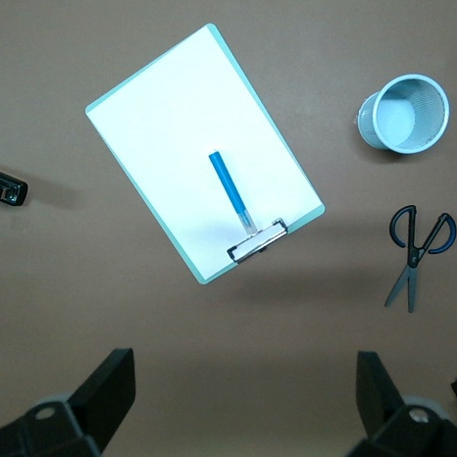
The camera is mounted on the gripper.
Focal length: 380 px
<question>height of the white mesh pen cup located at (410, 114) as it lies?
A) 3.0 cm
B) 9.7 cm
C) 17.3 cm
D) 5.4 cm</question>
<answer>B</answer>
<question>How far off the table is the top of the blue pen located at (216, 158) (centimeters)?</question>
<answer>1.7 cm</answer>
